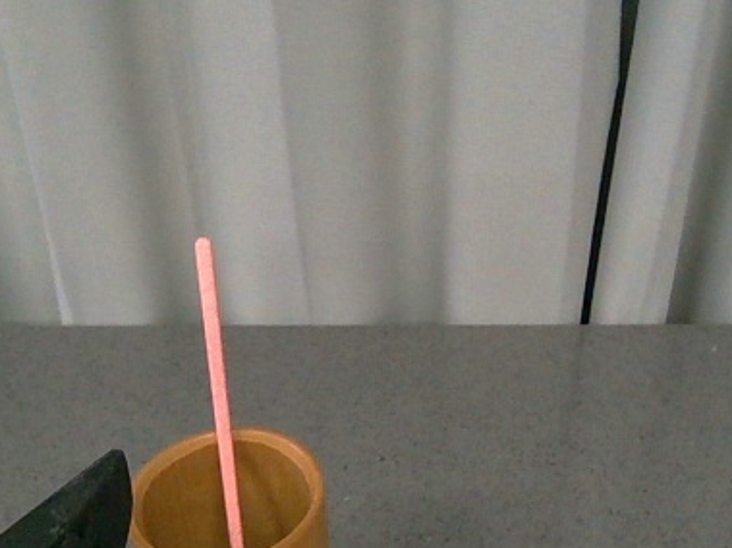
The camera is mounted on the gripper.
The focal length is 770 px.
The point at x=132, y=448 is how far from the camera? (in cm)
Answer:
52.0 centimeters from the camera.
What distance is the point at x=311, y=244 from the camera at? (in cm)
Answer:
It's roughly 62.5 centimeters from the lens.
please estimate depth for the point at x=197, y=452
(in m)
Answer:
Its depth is about 0.331 meters.
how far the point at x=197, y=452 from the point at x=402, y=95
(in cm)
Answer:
Straight line: 34.9 centimeters.
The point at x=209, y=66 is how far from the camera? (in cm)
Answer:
Depth: 56.6 centimeters.
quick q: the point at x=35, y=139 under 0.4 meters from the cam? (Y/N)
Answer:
N
